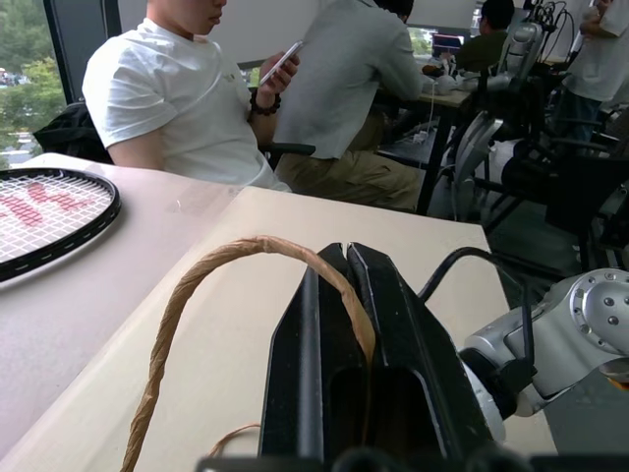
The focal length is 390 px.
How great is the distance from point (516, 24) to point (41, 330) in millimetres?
1844

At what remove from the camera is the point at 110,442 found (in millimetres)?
265

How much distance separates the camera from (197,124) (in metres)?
0.848

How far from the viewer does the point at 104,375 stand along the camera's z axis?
1.019ft

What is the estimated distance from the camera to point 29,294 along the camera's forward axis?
37.5cm

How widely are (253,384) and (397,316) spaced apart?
27.6cm

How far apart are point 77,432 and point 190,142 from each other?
677 mm

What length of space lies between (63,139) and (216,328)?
630mm

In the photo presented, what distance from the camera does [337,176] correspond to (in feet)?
4.268

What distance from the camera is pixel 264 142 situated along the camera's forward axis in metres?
1.152

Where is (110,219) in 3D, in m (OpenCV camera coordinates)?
(-0.262, -0.021, 0.492)

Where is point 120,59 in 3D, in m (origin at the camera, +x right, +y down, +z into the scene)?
(-0.392, -0.358, 0.768)

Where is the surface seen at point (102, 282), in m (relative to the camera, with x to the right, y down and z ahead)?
(-0.223, 0.049, 0.403)

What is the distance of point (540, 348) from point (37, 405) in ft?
1.178

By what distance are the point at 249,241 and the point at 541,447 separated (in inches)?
12.10

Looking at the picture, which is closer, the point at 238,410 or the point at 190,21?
the point at 238,410

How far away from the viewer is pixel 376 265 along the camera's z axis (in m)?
0.079

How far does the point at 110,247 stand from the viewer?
1.497ft

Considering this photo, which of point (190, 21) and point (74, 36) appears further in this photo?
point (74, 36)

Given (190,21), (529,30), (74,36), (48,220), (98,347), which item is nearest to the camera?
(98,347)

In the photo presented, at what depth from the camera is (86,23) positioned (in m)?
1.068

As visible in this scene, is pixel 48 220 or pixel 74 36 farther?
pixel 74 36

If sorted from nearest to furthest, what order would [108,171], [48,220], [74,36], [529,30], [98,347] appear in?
[98,347]
[48,220]
[108,171]
[74,36]
[529,30]
